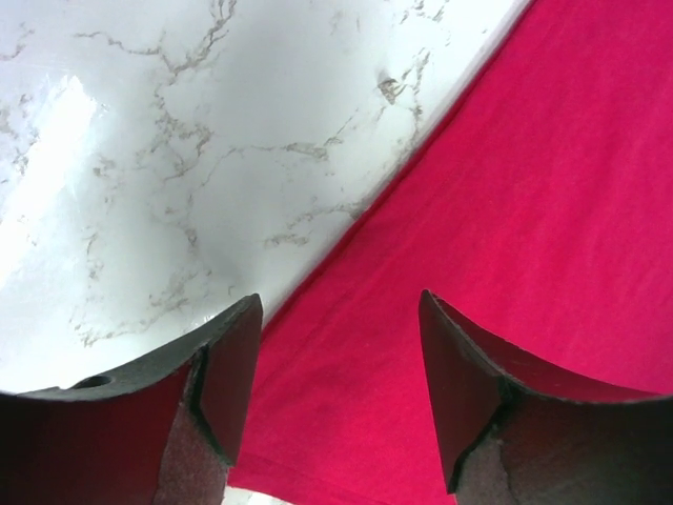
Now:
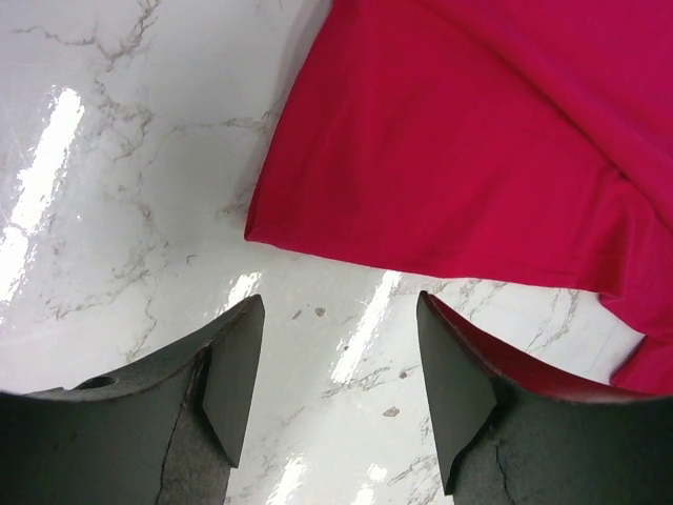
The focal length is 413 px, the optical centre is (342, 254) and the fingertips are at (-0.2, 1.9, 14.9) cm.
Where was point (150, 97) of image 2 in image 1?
[211, 115]
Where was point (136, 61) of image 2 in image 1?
[200, 76]
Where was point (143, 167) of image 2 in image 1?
[195, 189]
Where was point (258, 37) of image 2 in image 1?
[330, 58]
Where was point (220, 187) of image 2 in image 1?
[272, 215]
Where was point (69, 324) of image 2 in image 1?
[97, 352]
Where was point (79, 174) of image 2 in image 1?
[126, 192]
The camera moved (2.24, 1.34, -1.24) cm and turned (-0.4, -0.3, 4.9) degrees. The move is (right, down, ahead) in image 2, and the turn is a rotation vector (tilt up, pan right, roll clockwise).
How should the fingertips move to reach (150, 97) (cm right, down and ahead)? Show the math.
Match in image 1: (211, 115)
Lens distortion: small
Without the rotation = (211, 115) rotated by (0.4, 0.3, -4.9) degrees = (202, 124)
Disparity in x = 202 - 150 = 52 px
Pixels from centre = 202 - 342 = -140 px
Depth = (focal length * move right - pixels from centre * move ahead) / disparity = (413 * 2.24 - (-140) * (-1.24)) / 52 = (925.12 - 173.6) / 52 = 751.52 / 52 = 14.5 cm
Right of the camera = (x - centre x) * depth / focal length = (150 - 342) * 14.5 / 413 = -6.7 cm
Down from the camera = (y - centre y) * depth / focal length = (97 - 254) * 14.5 / 413 = -5.5 cm
From the fingertips = (right, down, depth) - fingertips = (-6.7, -5.5, 14.5) - (-0.2, 1.9, 14.9) = (-6.5, -7.4, -0.4) cm
If I closed now, would that point be between the fingertips? no
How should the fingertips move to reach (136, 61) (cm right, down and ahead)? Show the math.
Match in image 1: (200, 76)
Lens distortion: small
Without the rotation = (200, 76) rotated by (0.4, 0.3, -4.9) degrees = (187, 86)
Disparity in x = 187 - 136 = 51 px
Pixels from centre = 187 - 342 = -155 px
Depth = (focal length * move right - pixels from centre * move ahead) / disparity = (413 * 2.24 - (-155) * (-1.24)) / 51 = (925.12 - 192.2) / 51 = 732.92 / 51 = 14.4 cm
Right of the camera = (x - centre x) * depth / focal length = (136 - 342) * 14.4 / 413 = -7.2 cm
Down from the camera = (y - centre y) * depth / focal length = (61 - 254) * 14.4 / 413 = -6.7 cm
From the fingertips = (right, down, depth) - fingertips = (-7.2, -6.7, 14.4) - (-0.2, 1.9, 14.9) = (-7.0, -8.6, -0.5) cm
If I closed now, would that point be between the fingertips? no
